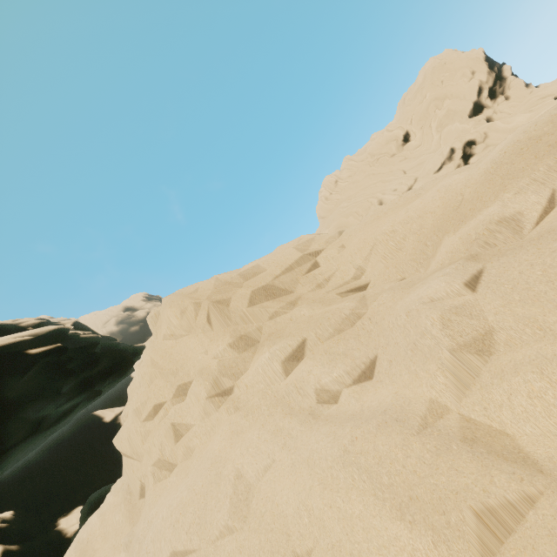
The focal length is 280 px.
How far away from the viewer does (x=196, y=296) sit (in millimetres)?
3758

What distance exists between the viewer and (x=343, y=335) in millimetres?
2281

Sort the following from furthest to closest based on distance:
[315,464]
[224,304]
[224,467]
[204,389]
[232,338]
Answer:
1. [224,304]
2. [232,338]
3. [204,389]
4. [224,467]
5. [315,464]

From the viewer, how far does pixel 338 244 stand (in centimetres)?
362

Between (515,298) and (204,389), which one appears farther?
(204,389)

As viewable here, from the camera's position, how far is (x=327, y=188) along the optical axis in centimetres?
5303

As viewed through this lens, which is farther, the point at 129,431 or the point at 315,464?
the point at 129,431

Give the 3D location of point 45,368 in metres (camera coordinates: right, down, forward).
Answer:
(-9.22, 3.57, 11.03)

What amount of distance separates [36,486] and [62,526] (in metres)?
9.02

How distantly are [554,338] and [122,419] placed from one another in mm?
4895

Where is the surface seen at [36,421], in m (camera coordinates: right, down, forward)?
(-9.92, 5.86, 11.40)

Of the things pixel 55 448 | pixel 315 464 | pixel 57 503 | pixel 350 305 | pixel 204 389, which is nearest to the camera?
pixel 315 464

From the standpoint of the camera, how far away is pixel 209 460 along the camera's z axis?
2.22m

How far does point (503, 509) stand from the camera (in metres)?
1.11

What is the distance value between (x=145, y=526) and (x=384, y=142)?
53.9 m

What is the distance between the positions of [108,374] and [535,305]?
15.9 m

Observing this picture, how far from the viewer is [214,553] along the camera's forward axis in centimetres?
171

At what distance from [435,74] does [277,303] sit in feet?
180

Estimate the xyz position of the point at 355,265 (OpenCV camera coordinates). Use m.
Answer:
(0.86, -0.14, 3.12)

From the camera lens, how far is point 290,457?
6.04 feet

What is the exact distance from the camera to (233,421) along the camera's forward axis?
2438 mm

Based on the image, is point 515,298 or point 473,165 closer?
point 515,298

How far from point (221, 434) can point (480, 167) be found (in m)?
3.14
